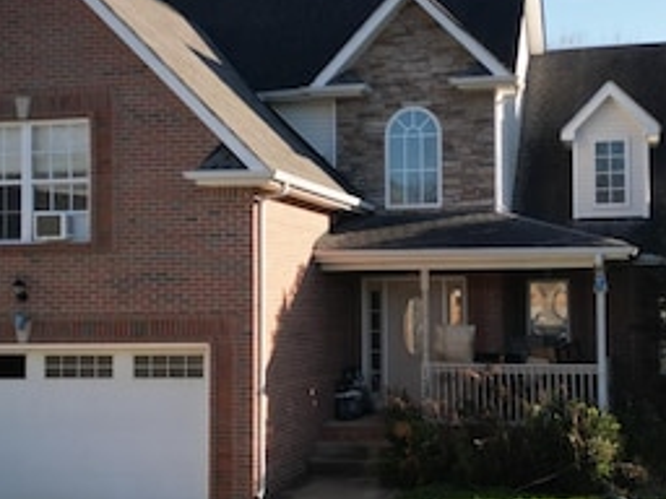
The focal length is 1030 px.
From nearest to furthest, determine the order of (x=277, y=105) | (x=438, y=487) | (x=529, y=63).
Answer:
(x=438, y=487) → (x=277, y=105) → (x=529, y=63)

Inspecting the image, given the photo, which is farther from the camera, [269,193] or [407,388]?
[407,388]

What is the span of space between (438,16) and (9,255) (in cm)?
777

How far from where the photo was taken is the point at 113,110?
42.6 ft

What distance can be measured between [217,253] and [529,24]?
34.6 ft

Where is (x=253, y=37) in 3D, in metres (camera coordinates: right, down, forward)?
(-1.48, -3.98, 19.42)

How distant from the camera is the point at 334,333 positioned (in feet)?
51.1

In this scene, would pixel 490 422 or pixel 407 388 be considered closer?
pixel 490 422

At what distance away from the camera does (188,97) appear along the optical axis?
12600mm

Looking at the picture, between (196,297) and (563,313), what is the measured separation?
23.2ft

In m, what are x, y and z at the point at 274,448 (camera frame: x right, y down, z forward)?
(-0.72, 2.47, 12.74)

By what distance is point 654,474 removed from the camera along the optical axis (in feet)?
43.1

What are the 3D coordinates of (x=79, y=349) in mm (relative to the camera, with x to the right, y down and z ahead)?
(-3194, 1265, 13066)

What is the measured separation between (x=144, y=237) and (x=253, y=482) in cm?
326

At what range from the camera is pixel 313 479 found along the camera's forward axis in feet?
44.8

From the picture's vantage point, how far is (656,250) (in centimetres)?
1598

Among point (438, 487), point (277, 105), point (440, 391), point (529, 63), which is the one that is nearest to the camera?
point (438, 487)

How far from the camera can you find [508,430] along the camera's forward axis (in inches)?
502

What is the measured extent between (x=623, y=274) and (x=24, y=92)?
954 cm

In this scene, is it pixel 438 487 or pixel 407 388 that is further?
pixel 407 388

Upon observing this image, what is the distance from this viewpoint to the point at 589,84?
20488mm

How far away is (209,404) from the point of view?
491 inches

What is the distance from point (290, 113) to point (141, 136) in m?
5.35
